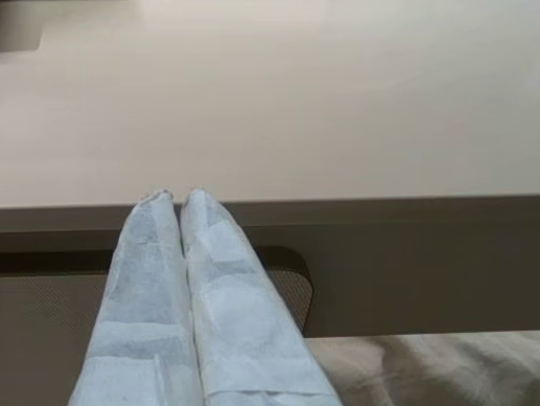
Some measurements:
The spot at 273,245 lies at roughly 32.4 cm from the camera.
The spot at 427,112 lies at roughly 37.4 cm from the camera.
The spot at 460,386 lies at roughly 66.5 cm from the camera.
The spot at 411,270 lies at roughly 34.8 cm from the camera.
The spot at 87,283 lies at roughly 30.0 cm from the camera.
